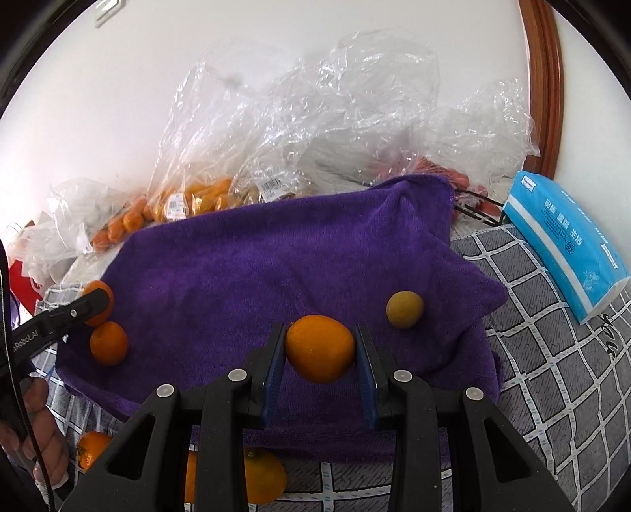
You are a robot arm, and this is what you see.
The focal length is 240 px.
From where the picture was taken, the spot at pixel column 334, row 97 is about 0.186 m away.
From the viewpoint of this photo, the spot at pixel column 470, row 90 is 0.264 m away.
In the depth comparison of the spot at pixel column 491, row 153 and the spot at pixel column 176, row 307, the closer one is the spot at pixel column 176, row 307.
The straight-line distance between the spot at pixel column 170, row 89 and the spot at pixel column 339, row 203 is 0.359 m.
